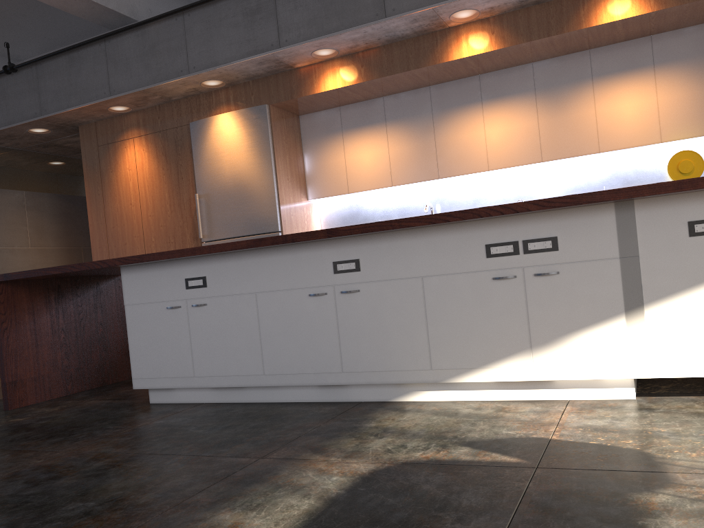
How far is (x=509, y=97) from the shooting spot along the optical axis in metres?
5.54

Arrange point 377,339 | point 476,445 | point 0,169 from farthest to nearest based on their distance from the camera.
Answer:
point 0,169 → point 377,339 → point 476,445

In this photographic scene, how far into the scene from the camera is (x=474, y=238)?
3.02 m

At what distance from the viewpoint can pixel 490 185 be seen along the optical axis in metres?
5.88

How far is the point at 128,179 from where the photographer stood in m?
6.69

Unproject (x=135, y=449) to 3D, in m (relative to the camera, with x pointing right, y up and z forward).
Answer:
(-1.13, -0.80, 2.83)

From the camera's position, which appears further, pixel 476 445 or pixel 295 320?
pixel 295 320

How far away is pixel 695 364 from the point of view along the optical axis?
266cm

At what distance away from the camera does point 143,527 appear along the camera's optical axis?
1.86 metres

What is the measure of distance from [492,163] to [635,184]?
1.26 m

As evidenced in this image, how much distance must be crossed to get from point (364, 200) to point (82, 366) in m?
3.11

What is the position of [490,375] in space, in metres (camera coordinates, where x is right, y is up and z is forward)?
(0.56, -0.48, 3.02)

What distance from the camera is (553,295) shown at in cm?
288

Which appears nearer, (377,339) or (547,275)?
(547,275)

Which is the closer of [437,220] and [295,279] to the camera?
[437,220]

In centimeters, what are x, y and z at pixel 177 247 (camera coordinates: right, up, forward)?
(-212, 32, 646)

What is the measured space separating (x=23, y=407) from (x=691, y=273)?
4368 millimetres

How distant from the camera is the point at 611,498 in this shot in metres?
1.72

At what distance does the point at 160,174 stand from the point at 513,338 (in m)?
4.83

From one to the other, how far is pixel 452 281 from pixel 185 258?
1706 mm

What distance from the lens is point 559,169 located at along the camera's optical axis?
562 cm

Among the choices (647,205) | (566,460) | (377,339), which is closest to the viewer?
(566,460)

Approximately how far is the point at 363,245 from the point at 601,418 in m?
1.46
